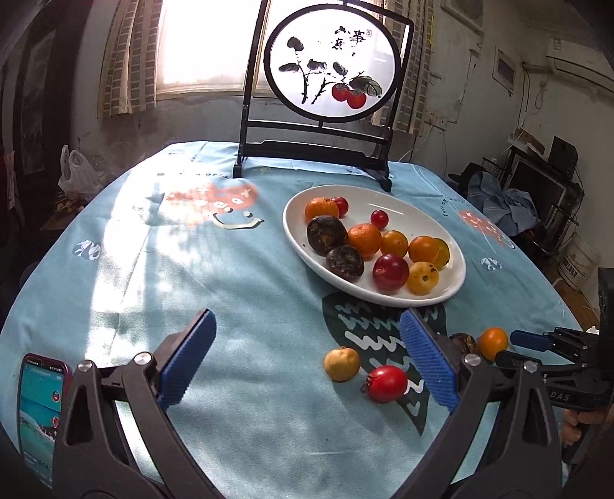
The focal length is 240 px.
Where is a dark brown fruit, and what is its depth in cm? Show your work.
Pixel: (344, 260)
Opposite edges: (328, 253), (363, 270)
Apparent span = sqrt((363 - 328)^2 + (270 - 253)^2) = 39 px
True span: about 4.2 cm
Depth = focal length * true span / apparent span = 240 * 4.2 / 39 = 25.8 cm
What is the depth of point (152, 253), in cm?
23.1
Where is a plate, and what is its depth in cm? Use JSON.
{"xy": [406, 217], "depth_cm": 38.1}
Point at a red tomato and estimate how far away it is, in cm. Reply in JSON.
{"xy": [387, 382], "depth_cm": 14.4}
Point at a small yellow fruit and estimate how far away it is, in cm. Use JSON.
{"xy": [342, 362], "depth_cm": 15.7}
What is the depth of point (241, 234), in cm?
29.2
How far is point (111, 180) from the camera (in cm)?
85.6
